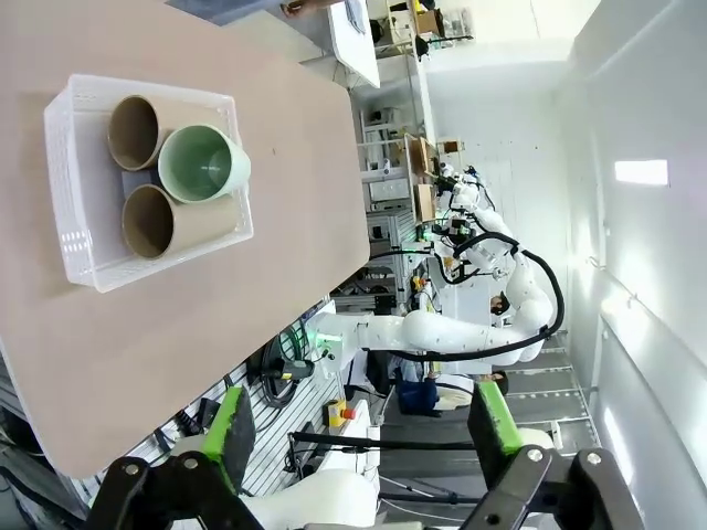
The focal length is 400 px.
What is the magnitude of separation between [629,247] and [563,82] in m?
2.190

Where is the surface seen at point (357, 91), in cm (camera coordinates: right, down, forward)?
(5.5, -215.6, 448.5)

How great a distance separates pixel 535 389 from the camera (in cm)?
414.0

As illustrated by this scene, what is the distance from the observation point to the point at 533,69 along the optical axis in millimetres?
3667

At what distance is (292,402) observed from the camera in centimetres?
108.0

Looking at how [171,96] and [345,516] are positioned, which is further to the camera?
[345,516]

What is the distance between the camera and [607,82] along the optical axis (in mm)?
2701

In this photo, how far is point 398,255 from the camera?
266.7 cm

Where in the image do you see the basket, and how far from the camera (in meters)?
(72, 210), 0.335 meters

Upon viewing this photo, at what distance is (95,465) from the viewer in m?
0.350

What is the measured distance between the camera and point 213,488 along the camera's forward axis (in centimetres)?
8.8

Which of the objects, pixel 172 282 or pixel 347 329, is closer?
pixel 172 282

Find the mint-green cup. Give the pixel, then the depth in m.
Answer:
[200, 163], 0.448 m

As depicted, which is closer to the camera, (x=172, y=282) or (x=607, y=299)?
(x=172, y=282)

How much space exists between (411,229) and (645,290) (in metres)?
1.934

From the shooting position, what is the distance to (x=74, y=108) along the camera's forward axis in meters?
0.347

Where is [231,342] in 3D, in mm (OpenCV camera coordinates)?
(-197, 118, 624)

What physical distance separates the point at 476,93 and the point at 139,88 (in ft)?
15.537

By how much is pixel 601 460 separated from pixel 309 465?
119.6 centimetres
